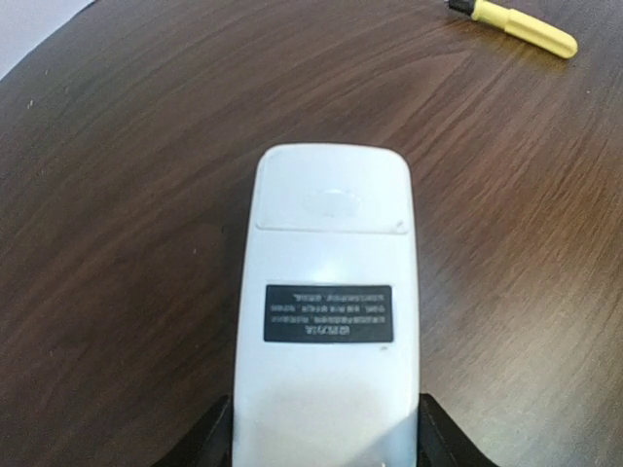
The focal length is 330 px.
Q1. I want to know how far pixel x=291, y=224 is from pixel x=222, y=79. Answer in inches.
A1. Approx. 5.1 in

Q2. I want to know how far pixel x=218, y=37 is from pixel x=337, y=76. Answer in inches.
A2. Approx. 4.0 in

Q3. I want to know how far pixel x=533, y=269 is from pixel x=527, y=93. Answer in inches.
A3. Approx. 4.4 in

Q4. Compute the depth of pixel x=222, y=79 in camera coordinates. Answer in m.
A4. Approx. 0.175 m

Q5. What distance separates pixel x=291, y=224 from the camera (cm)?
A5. Approx. 10.0 cm

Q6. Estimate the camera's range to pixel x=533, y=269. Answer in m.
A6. Approx. 0.118 m

